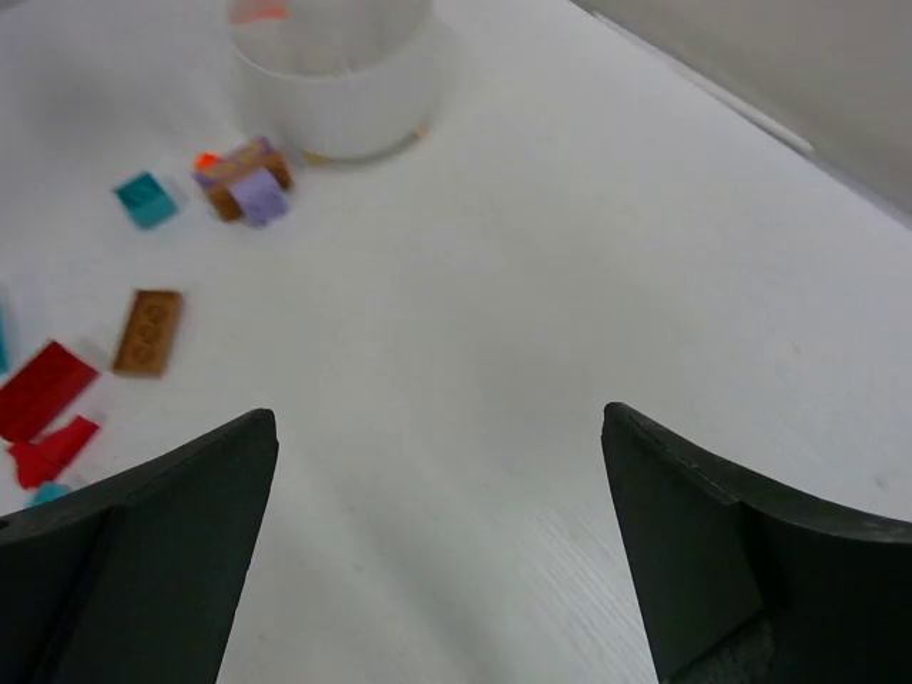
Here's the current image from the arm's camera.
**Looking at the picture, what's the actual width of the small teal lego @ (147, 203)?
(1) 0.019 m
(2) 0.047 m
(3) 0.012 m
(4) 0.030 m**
4

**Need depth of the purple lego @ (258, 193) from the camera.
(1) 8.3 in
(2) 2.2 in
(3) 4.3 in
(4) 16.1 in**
4

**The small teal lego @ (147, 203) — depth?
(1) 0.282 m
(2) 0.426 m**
2

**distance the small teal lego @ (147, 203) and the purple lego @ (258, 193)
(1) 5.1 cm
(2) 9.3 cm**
2

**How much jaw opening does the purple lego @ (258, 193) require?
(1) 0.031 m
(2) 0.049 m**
1

